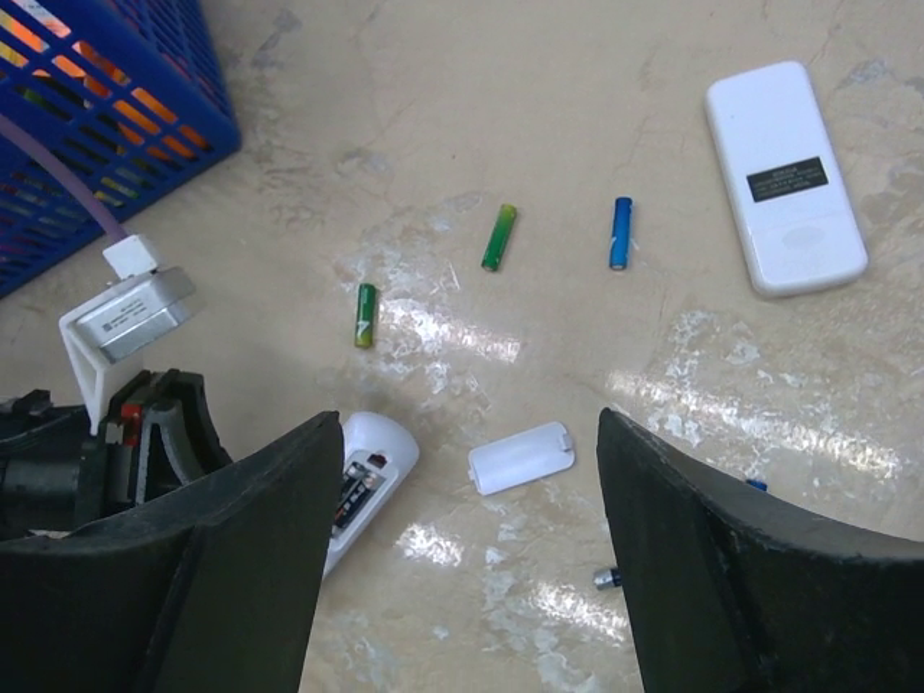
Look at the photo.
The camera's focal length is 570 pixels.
Would the gripper have to move left or right to meet the blue battery at x=624, y=202? right
Compute the lateral displacement of the green battery at x=508, y=212 from the center of the fingertips. Measure in cm. right by 2.3 centimetres
What's the forward offset of the blue battery at x=624, y=202 from the fingertips along the tool axis? Measure in cm. 20.4 centimetres
